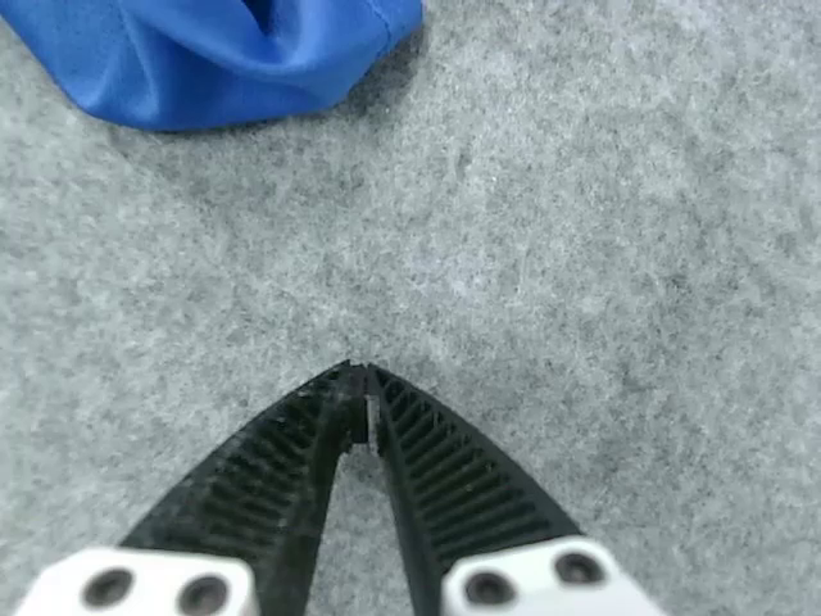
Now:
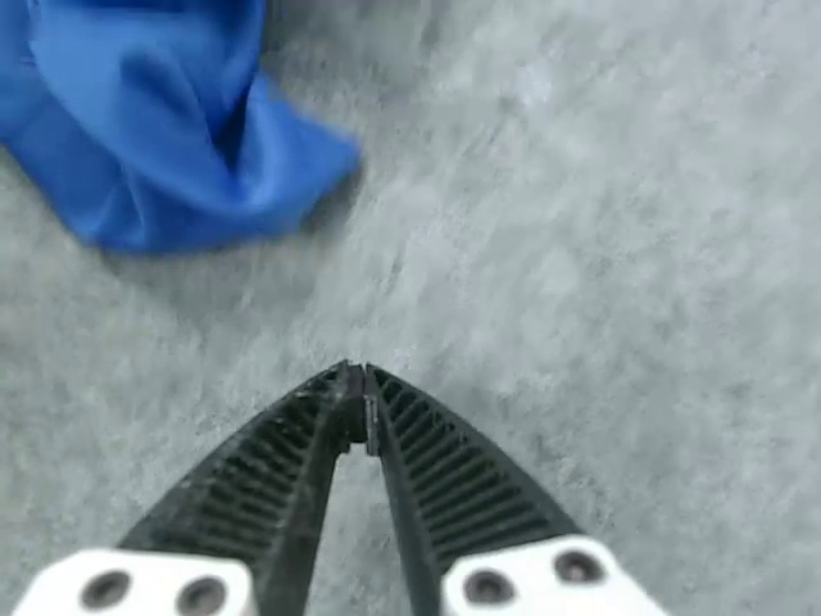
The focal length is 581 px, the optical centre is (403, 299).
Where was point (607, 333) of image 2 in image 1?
[712, 247]
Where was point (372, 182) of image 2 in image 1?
[438, 46]
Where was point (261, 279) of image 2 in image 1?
[299, 165]
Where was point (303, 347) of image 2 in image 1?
[349, 252]
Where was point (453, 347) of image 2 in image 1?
[526, 257]
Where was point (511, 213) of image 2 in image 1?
[608, 93]
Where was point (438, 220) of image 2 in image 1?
[517, 98]
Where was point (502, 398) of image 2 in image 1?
[580, 320]
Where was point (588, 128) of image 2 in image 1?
out of view
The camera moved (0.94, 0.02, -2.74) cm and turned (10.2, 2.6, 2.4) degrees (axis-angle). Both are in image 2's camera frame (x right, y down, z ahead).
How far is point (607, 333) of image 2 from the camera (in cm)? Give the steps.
In image 1: (712, 247)
Lens distortion: small
Corrected for the turn = (712, 247) rotated by (-10.2, -2.6, -2.4) degrees = (678, 339)
Disparity in x = 678 - 607 = 71 px
Pixels from centre = 678 - 403 = 275 px
Depth = (focal length * move right - pixels from centre * move ahead) / disparity = (581 * 0.94 - 275 * (-2.74)) / 71 = (546.14 - (-753.5)) / 71 = 1299.64 / 71 = 18.3 cm
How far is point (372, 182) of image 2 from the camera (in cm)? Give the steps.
In image 1: (438, 46)
Lens distortion: small
Corrected for the turn = (438, 46) rotated by (-10.2, -2.6, -2.4) degrees = (402, 161)
Disparity in x = 402 - 372 = 30 px
Pixels from centre = 402 - 403 = -1 px
Depth = (focal length * move right - pixels from centre * move ahead) / disparity = (581 * 0.94 - (-1) * (-2.74)) / 30 = (546.14 - 2.74) / 30 = 543.4 / 30 = 18.1 cm
